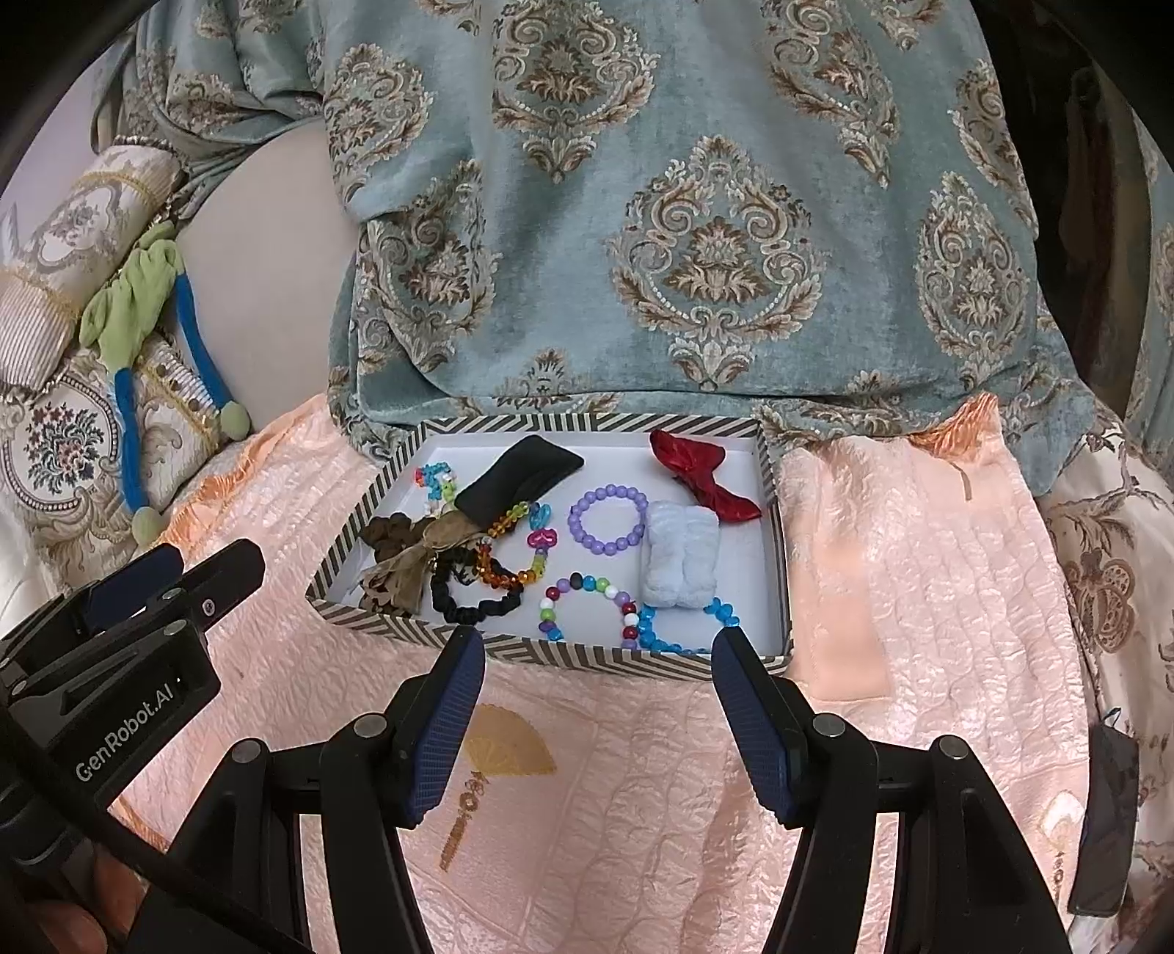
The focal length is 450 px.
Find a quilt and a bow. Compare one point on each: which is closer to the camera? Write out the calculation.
Quilt: at (916, 558), depth: about 28.5 cm
Bow: at (705, 470), depth: about 33.8 cm
Compare the depths: 28.5 < 33.8
Answer: quilt
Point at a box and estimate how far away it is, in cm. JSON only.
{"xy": [556, 652], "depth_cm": 24.9}
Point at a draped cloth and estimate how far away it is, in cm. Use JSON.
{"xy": [696, 242], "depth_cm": 37.0}
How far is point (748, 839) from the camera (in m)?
0.162
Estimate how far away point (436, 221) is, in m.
0.396
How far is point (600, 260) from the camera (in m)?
0.397
